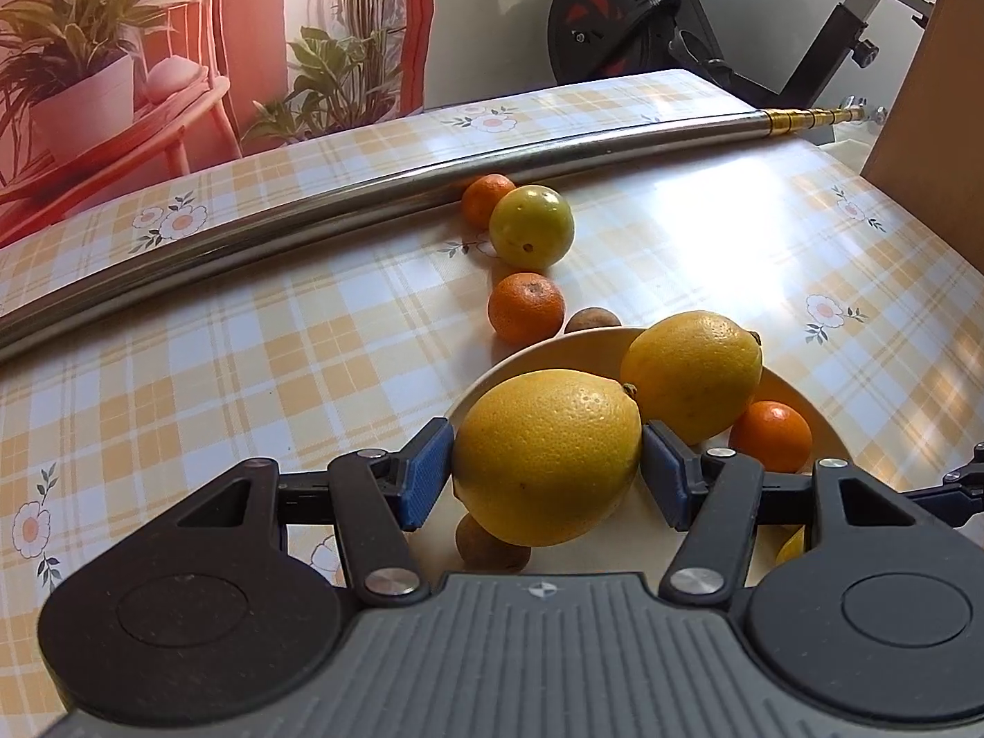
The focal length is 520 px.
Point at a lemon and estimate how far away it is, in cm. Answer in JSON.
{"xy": [548, 445], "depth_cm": 12.6}
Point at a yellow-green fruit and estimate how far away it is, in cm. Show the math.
Location: (532, 217)
Endpoints: (501, 258), (561, 198)
Size in pixels = √((561 - 501)² + (258 - 198)²) = 85 px
Real size ≈ 4.7 cm
Depth = focal length · real size / size in pixels = 520 · 4.7 / 85 = 28.8 cm
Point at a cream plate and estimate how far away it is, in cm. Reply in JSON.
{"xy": [632, 539], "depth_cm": 19.2}
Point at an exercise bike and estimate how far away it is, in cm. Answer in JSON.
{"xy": [624, 11], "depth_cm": 108.2}
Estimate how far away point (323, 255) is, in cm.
28.7
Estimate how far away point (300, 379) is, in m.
0.228
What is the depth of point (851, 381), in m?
0.269
